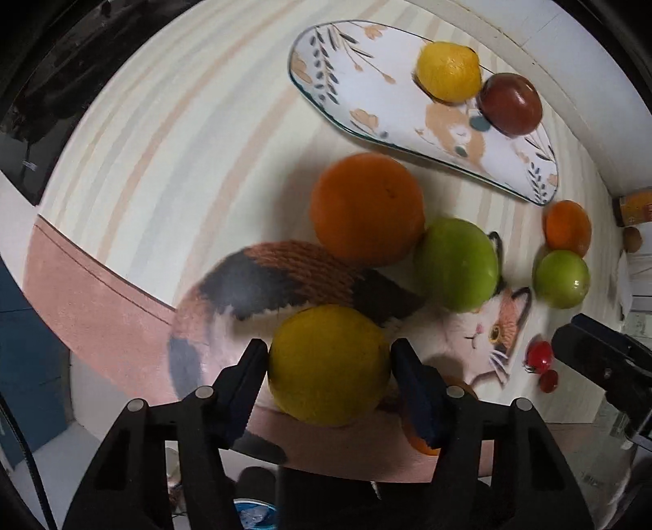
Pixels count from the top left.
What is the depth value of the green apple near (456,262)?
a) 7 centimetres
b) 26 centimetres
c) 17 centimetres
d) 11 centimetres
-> d
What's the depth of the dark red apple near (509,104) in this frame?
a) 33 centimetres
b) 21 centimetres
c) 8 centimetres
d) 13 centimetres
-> d
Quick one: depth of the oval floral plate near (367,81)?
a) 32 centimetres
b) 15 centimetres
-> b
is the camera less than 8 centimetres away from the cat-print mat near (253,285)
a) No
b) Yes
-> a
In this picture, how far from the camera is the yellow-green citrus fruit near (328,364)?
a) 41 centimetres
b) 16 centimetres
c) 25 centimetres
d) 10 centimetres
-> d
